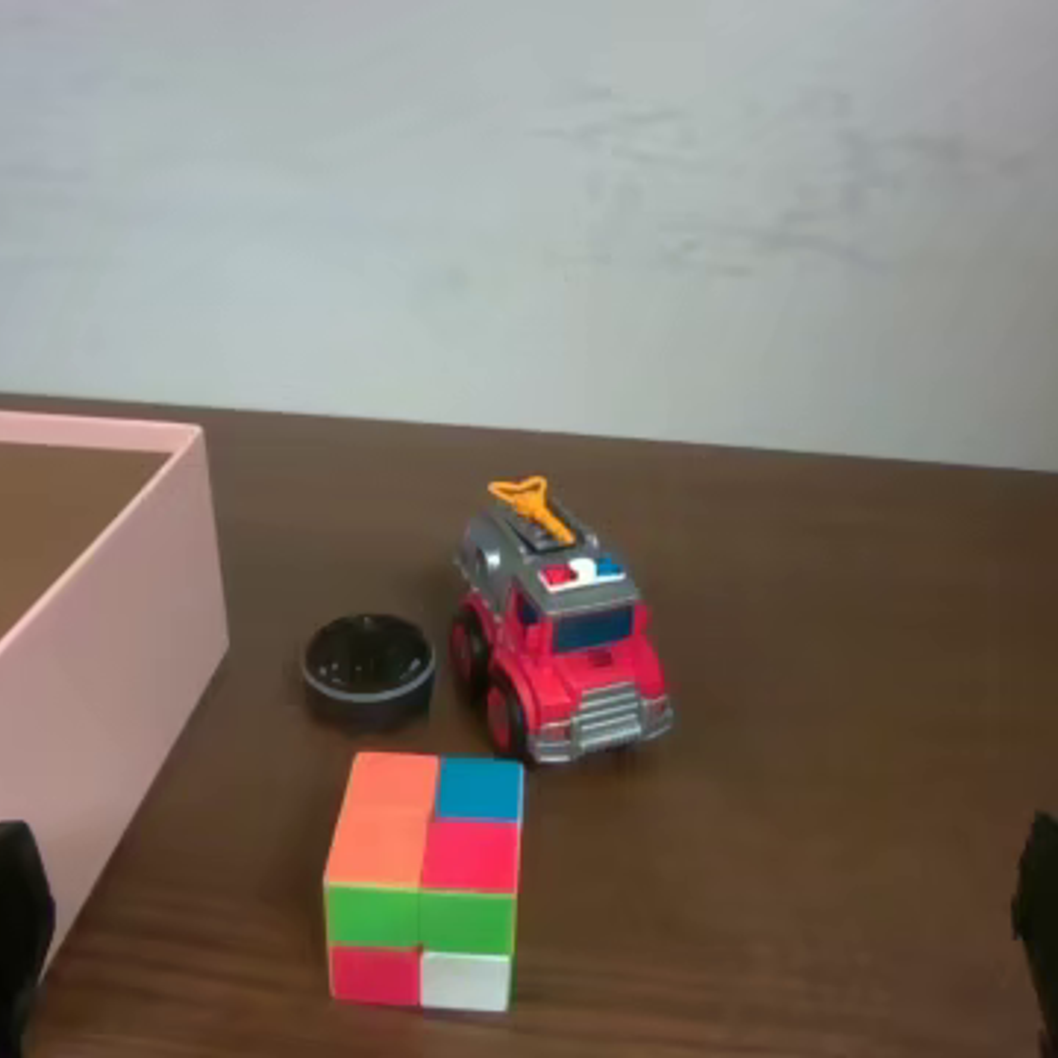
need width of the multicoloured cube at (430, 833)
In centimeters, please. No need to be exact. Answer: The multicoloured cube at (430, 833) is roughly 5 cm across.
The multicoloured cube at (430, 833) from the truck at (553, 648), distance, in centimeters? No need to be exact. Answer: As the crow flies, the multicoloured cube at (430, 833) to the truck at (553, 648) is 10 cm.
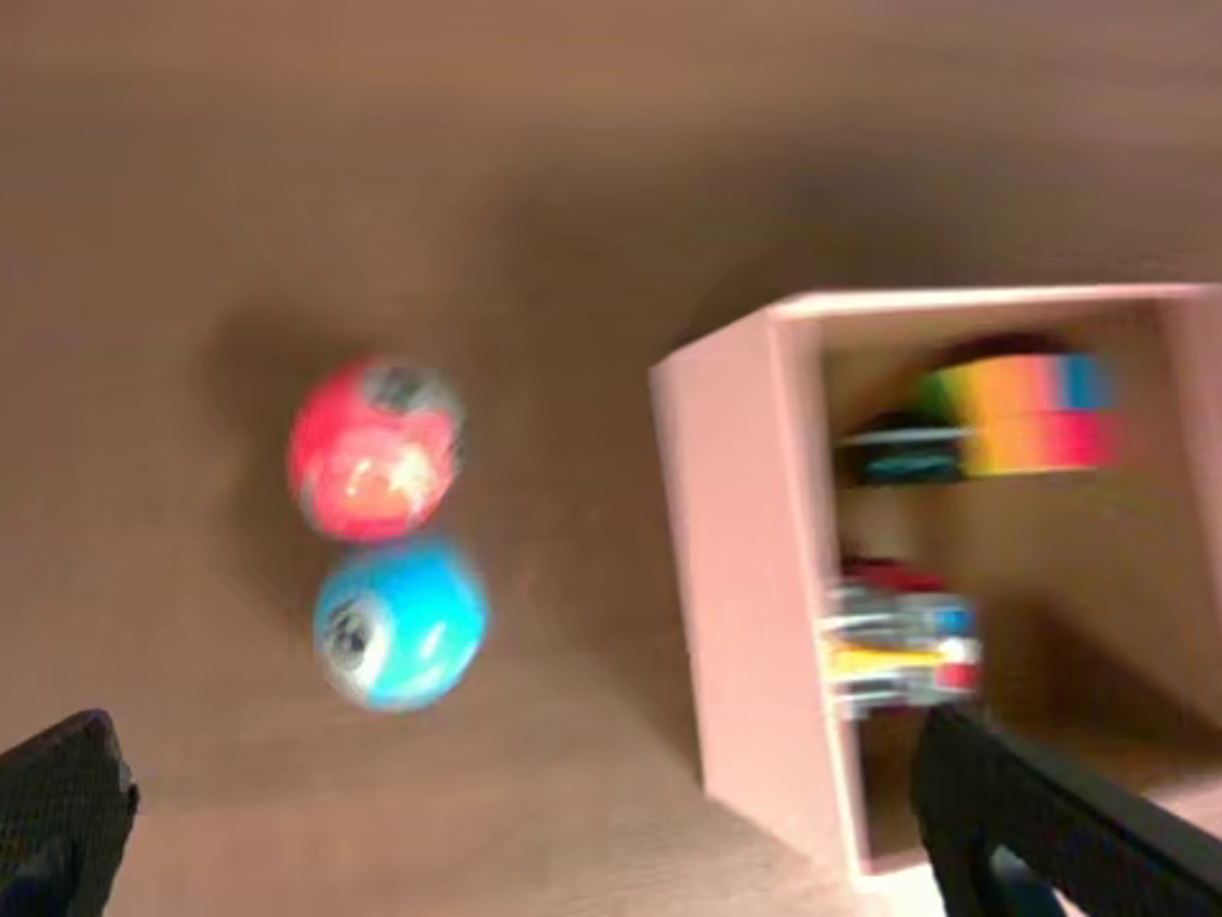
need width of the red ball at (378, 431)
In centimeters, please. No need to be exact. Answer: The red ball at (378, 431) is roughly 6 cm across.
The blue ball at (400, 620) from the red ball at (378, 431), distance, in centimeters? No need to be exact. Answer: As the crow flies, the blue ball at (400, 620) to the red ball at (378, 431) is 6 cm.
